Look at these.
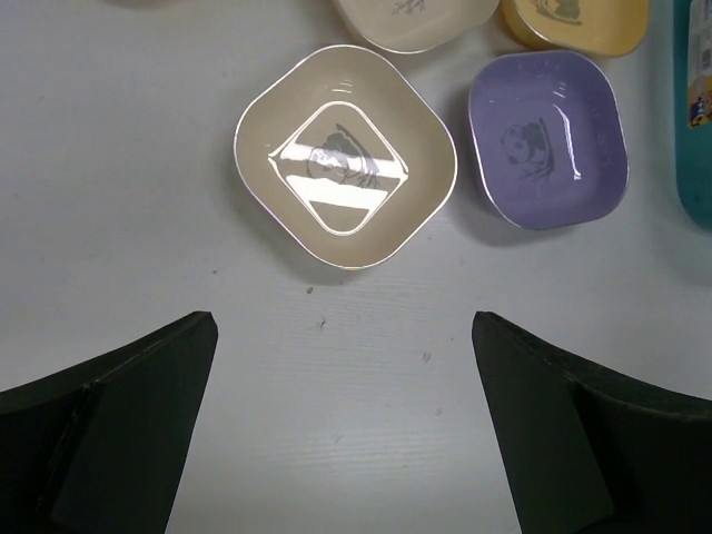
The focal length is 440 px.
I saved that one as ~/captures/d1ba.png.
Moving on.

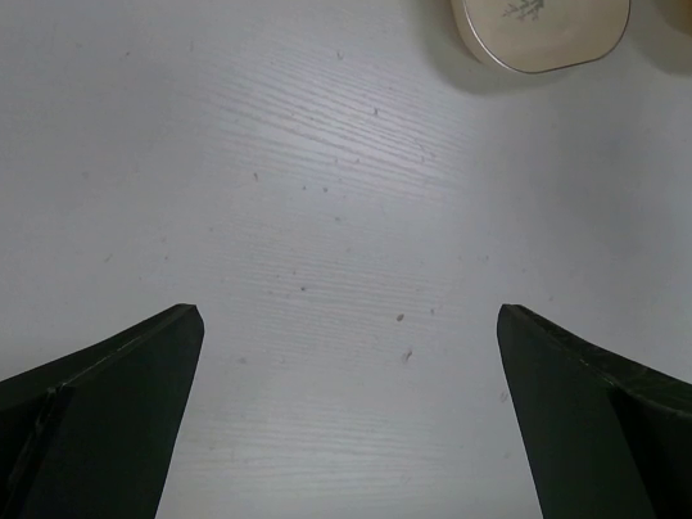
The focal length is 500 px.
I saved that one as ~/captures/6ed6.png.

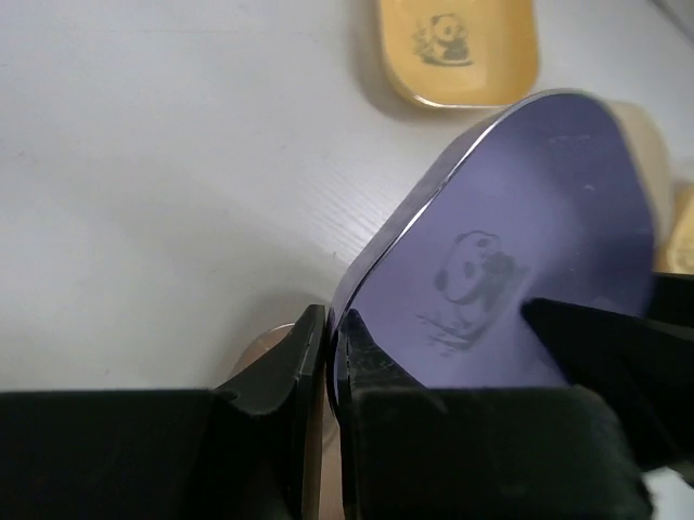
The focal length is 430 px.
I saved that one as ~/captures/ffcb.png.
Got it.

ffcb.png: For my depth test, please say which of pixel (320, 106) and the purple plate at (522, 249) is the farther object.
Pixel (320, 106)
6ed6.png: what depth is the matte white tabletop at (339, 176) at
Around 315 millimeters
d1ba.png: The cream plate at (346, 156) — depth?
Around 339 millimeters
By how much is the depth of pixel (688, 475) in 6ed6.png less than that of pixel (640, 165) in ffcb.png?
342 millimeters
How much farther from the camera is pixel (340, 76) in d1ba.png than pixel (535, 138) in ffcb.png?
169 millimeters
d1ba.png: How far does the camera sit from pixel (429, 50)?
Around 362 millimeters
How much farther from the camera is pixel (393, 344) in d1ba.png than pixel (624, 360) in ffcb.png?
171 millimeters
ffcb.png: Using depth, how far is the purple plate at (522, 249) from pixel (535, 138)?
Around 46 millimeters
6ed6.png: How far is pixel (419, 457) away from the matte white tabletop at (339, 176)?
Around 200 millimeters
